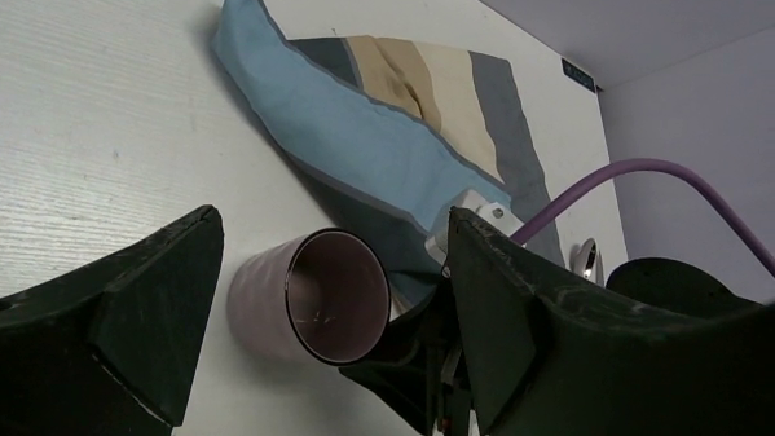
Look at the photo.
fingertip plane to the purple cup @ x=311, y=298: 9.3 cm
the purple cup @ x=311, y=298 left/right of gripper: Left
